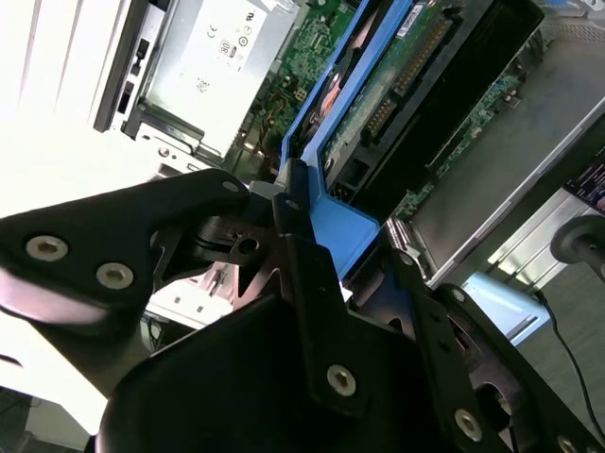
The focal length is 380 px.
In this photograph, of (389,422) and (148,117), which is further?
(148,117)

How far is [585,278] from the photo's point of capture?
5.323ft

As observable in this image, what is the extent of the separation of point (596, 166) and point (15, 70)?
721 millimetres

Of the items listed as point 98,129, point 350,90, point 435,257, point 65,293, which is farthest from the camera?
point 435,257

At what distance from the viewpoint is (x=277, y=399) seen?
0.064m

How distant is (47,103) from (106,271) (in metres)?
0.498

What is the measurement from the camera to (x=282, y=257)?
0.305ft

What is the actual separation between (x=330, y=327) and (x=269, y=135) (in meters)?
0.391

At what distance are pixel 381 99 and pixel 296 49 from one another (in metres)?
0.316

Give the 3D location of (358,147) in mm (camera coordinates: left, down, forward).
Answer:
(-20, -27, 132)

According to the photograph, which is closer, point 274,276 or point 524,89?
point 274,276

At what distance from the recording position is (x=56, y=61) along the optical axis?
1.405 feet

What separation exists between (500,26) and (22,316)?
0.139 metres

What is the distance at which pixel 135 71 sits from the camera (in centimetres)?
27.3

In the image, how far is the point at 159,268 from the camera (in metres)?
0.094

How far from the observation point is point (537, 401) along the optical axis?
88 millimetres

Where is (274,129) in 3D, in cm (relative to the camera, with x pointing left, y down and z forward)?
(3.3, -11.3, 44.6)

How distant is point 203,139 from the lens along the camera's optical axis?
0.312 m

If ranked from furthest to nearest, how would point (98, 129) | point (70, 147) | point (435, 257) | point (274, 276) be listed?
1. point (70, 147)
2. point (435, 257)
3. point (98, 129)
4. point (274, 276)

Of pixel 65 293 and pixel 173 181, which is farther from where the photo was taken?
pixel 173 181

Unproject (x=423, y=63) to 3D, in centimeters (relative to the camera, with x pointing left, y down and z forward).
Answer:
(-3.9, -5.1, 11.9)

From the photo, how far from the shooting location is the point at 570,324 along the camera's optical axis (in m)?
1.767

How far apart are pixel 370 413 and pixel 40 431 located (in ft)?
8.732
